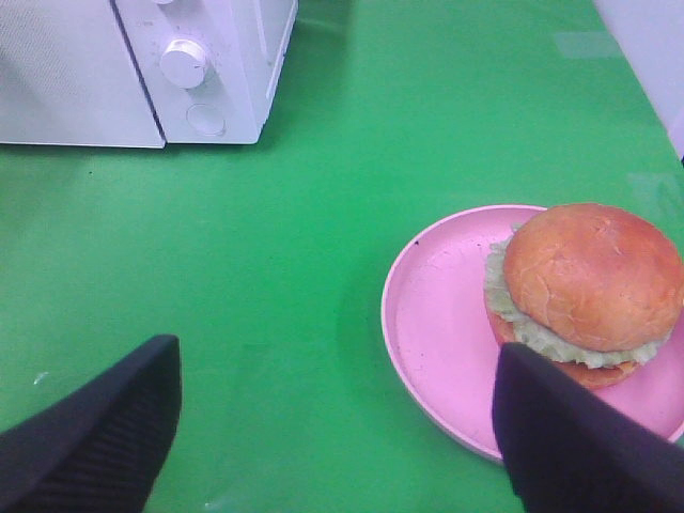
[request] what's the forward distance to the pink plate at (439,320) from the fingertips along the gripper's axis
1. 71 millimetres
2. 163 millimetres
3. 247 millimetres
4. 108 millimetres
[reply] 3
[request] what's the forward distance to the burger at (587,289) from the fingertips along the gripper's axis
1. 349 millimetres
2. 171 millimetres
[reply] 2
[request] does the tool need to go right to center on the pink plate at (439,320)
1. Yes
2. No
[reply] 1
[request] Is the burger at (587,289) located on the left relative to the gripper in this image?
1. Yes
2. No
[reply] 2
